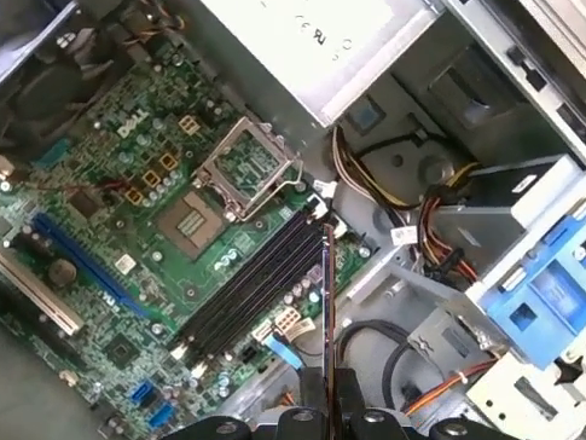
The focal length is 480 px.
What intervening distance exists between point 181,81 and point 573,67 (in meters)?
0.257

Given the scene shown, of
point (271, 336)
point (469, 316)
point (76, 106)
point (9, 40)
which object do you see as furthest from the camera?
point (271, 336)

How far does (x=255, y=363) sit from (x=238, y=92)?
209mm

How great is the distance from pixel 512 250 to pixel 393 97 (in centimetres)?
19.3

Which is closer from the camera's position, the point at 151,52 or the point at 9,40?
the point at 9,40

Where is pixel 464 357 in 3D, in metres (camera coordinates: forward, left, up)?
(0.338, -0.124, -0.099)

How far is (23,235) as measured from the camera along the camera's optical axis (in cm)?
35.7

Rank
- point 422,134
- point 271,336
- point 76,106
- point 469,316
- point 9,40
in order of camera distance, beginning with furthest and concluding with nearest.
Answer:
point 422,134 > point 271,336 > point 76,106 > point 469,316 > point 9,40

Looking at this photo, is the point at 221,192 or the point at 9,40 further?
the point at 221,192

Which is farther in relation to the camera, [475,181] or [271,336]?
[271,336]

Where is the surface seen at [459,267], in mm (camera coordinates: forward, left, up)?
(363, -128, -37)

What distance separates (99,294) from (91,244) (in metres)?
0.039

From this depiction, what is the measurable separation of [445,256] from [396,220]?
0.151 ft

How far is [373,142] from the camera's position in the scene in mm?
384

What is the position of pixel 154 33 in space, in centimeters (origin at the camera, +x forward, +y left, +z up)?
(33.0, 9.4, 12.6)

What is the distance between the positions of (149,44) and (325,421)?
0.319 meters

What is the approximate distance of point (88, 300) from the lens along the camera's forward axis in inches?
14.32

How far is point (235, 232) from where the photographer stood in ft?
1.214

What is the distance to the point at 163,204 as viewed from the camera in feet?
1.198

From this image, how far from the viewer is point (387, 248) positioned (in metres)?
0.386

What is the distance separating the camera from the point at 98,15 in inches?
11.40

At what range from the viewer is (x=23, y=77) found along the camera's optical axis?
0.237 meters

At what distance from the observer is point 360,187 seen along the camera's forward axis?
378 mm
